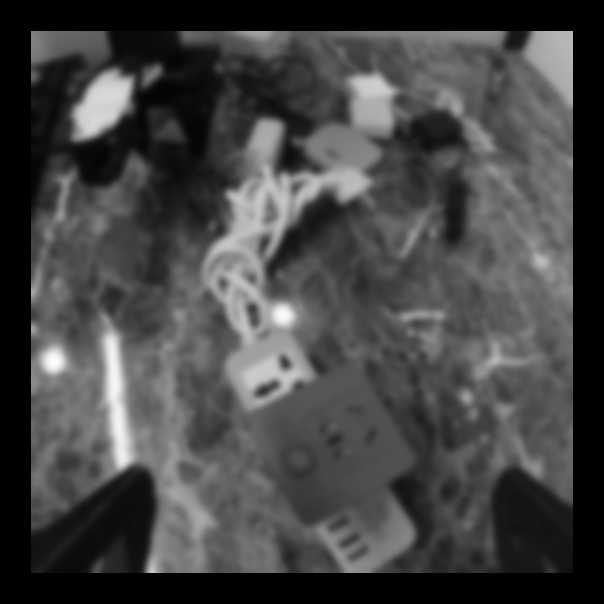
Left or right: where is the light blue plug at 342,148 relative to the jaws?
right
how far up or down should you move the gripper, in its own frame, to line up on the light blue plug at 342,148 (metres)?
0.051 metres up
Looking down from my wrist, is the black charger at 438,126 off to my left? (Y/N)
N
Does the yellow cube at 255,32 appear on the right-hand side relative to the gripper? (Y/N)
N
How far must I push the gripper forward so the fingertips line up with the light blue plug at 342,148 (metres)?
0.318 metres
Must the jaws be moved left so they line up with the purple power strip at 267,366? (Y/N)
Y
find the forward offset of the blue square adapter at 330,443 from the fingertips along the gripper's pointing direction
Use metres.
0.063 metres
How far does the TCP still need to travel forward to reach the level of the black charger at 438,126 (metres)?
0.352 metres
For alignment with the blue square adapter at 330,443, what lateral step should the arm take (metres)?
0.002 metres right
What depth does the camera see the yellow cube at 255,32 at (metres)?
0.377 metres
